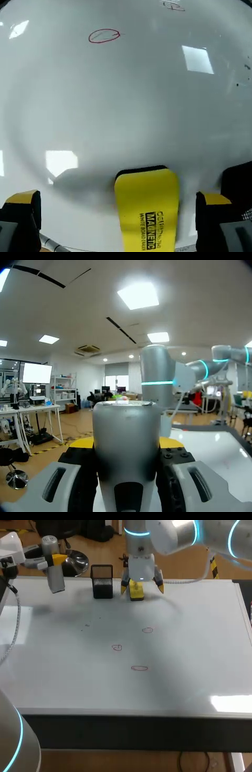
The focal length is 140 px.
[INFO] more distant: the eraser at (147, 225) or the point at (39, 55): The point at (39, 55)
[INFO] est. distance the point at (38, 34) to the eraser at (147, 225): 10.5 in
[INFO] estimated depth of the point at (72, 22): 5.5 in
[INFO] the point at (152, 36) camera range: 5.3 in
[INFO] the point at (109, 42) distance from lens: 5.3 in
